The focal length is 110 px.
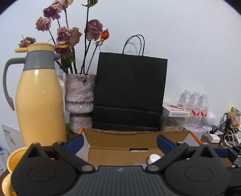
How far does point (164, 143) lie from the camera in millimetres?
115

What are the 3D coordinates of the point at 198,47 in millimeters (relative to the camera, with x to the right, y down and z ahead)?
(417, -328, 428)

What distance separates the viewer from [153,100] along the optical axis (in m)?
0.391

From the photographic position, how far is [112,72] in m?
0.379

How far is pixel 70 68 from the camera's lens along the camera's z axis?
364mm

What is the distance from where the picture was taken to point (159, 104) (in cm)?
39.2

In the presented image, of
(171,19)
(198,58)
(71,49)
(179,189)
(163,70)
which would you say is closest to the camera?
(179,189)

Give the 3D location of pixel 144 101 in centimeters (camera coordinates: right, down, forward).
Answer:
(8.3, -2.8, 39.6)

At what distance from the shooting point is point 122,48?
1.468 feet

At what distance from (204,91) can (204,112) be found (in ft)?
0.400

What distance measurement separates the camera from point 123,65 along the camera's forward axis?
1.226 ft

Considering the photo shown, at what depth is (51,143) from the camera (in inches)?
8.79

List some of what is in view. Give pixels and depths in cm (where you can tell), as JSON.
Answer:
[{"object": "tall yellow flask", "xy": [37, 96], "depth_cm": 18.8}, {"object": "open cardboard box", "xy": [123, 138], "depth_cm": 29.6}, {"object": "black paper bag", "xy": [131, 92], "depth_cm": 39.2}, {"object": "yellow cup", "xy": [14, 159]}]

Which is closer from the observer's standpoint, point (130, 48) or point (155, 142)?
point (155, 142)

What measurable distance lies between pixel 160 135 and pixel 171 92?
43.3 cm

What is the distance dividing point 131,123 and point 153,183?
1.230 feet

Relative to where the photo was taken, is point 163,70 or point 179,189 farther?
point 163,70

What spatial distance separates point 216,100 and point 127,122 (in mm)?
580
